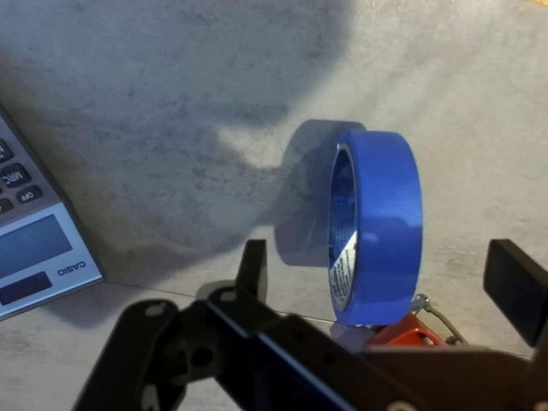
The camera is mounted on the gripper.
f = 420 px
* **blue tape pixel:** (392, 229)
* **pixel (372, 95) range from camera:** 22.3cm
